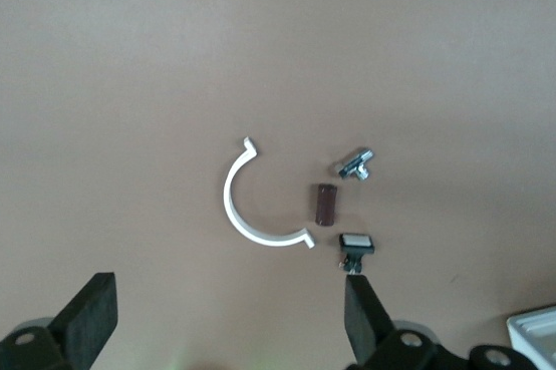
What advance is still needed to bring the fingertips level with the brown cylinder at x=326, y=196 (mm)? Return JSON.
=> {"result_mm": 423}
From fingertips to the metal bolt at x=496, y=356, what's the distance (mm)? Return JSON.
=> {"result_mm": 99}
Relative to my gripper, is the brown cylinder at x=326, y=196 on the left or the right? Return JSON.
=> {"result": "right"}
